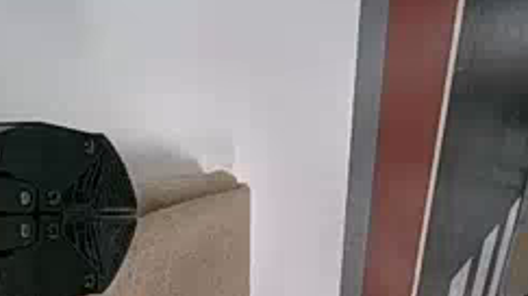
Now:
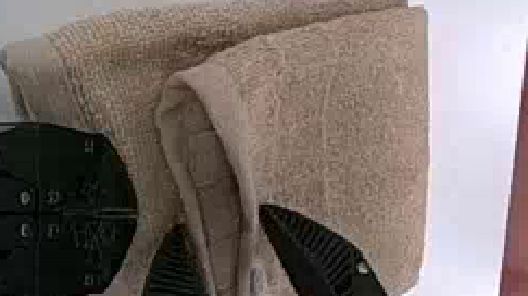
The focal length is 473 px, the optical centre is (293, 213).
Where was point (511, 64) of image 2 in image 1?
[335, 182]
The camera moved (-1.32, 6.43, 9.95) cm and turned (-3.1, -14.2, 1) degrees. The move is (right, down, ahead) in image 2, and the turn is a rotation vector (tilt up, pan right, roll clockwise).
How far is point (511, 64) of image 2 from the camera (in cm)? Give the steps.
Match in image 1: (335, 182)
Lens distortion: small
Without the rotation = (335, 182) rotated by (3.1, 14.2, -1) degrees = (458, 152)
Parallax in y = 152 − 64 = 88 px
Pixels from centre = 152 − 213 = -61 px
Depth = (focal length × move down − pixels from centre × move ahead) ÷ parallax = (473 × 6.43 − (-61) × 9.95) ÷ 88 = (3041.39 − (-606.95)) ÷ 88 = 3648.34 ÷ 88 = 41.5 cm
